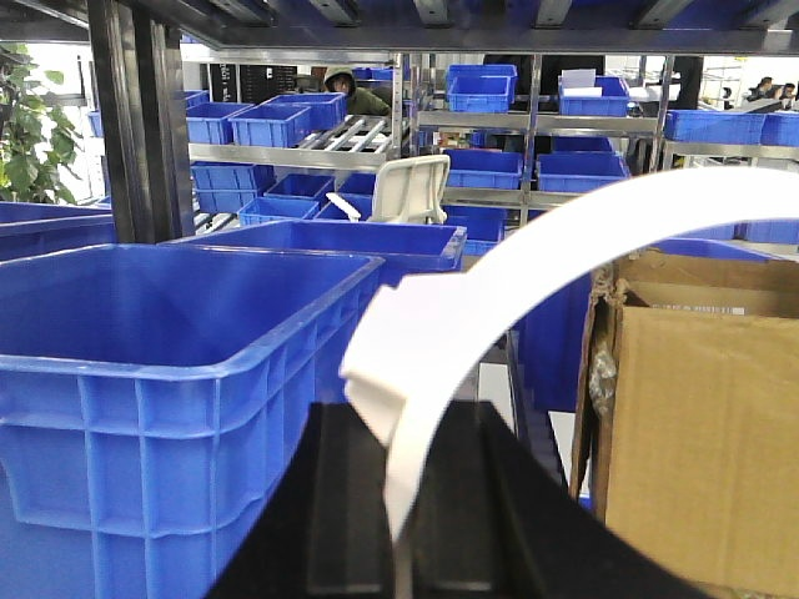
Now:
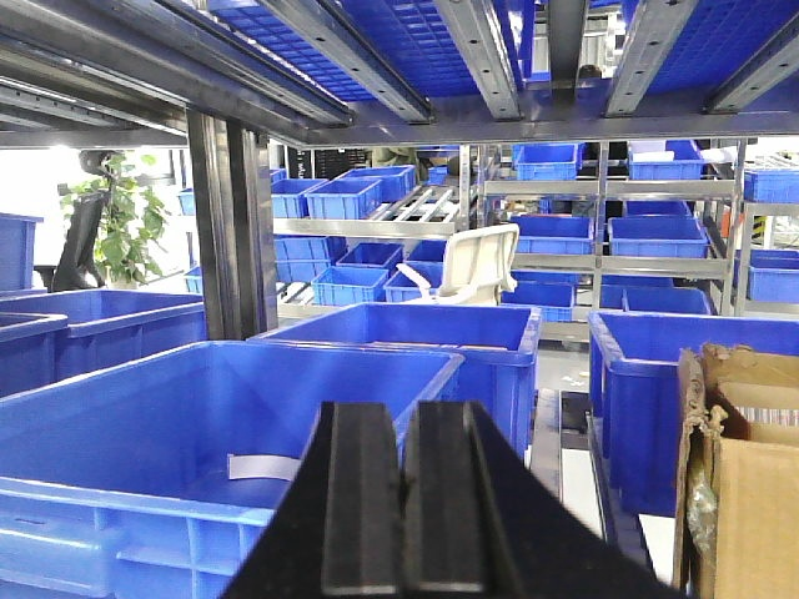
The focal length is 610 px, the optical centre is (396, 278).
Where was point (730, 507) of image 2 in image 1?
[629, 370]
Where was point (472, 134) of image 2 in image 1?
[401, 39]
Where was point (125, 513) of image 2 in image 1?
[6, 374]
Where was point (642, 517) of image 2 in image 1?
[551, 413]
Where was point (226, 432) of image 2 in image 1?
[136, 341]
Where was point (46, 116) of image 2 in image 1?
out of view
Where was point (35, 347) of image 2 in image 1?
out of view
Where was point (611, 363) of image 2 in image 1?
hidden
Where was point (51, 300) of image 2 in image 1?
out of view
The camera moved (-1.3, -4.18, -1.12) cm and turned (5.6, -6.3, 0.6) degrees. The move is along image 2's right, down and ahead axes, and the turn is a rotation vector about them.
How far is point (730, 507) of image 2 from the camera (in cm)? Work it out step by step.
Same point in image 1: (629, 370)
Lens distortion: small
Corrected for the turn = (629, 370) rotated by (-5.6, 6.3, -0.6) degrees = (717, 436)
Disparity in y = 436 - 507 = -71 px
Pixels from centre = 436 - 278 = 158 px
Depth = (focal length × move down - pixels from centre × move ahead) / disparity = (610 × (-4.18) - 158 × (-1.12)) / (-71) = (-2549.8 - (-176.96)) / (-71) = -2372.84 / (-71) = 33.4 cm
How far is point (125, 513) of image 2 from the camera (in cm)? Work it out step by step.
Same point in image 1: (6, 374)
Lens distortion: small
Corrected for the turn = (6, 374) rotated by (-5.6, 6.3, -0.6) degrees = (89, 432)
Disparity in y = 432 - 513 = -81 px
Pixels from centre = 432 - 278 = 154 px
Depth = (focal length × move down - pixels from centre × move ahead) / disparity = (610 × (-4.18) - 154 × (-1.12)) / (-81) = (-2549.8 - (-172.48)) / (-81) = -2377.32 / (-81) = 29.3 cm
